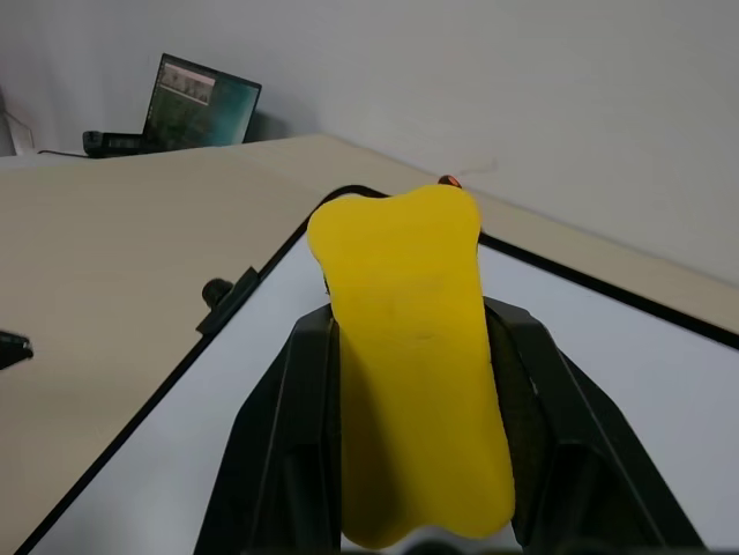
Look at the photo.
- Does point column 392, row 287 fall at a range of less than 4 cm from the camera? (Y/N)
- N
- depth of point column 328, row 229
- 10 cm
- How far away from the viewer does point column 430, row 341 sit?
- 9 cm
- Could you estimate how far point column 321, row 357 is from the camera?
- 8 cm
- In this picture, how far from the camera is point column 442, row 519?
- 8 cm
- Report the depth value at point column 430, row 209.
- 10 cm
